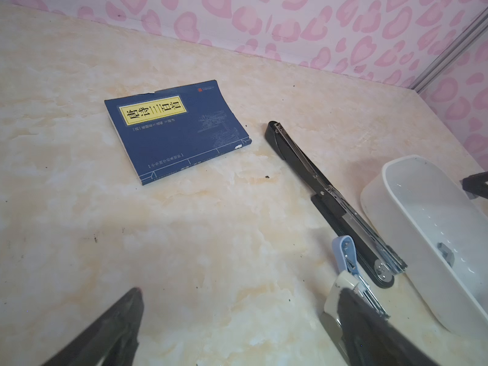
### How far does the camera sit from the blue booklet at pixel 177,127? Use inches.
12 inches

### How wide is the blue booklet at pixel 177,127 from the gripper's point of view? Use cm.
18 centimetres

